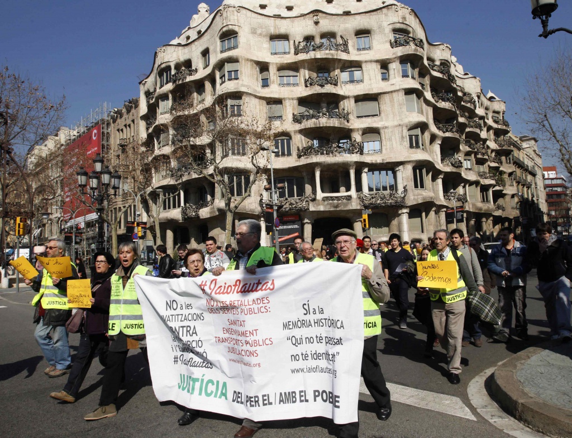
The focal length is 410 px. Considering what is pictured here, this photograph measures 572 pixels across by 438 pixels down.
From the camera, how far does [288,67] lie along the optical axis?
34312 millimetres

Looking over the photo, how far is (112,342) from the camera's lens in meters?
4.62

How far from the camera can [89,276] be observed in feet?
120

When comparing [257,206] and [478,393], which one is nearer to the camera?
[478,393]

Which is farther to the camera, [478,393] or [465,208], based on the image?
[465,208]

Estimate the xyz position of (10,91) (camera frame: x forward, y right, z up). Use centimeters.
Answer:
(2206, -1471, 683)

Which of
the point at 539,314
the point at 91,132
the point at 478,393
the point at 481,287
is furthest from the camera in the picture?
the point at 91,132

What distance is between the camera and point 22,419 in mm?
4383

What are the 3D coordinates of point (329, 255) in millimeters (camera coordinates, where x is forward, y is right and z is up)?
(17203, 1805, -1526)

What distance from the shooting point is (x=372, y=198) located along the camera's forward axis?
32531mm

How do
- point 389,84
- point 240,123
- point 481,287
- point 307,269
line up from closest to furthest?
point 307,269 → point 481,287 → point 240,123 → point 389,84

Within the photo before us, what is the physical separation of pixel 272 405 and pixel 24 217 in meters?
23.8

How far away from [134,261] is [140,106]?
1667 inches

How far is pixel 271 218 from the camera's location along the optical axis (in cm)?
2117

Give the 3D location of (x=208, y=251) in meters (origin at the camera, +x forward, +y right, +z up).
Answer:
(8.51, -1.60, -0.67)

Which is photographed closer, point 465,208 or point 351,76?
point 351,76

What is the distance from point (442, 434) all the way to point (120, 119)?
55.2m

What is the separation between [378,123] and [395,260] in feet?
86.6

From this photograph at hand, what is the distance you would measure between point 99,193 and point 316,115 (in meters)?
19.2

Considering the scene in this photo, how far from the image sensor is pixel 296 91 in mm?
33844

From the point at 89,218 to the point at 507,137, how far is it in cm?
6161

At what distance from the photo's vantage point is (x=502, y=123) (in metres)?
58.1

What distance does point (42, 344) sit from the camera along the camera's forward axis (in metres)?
5.99
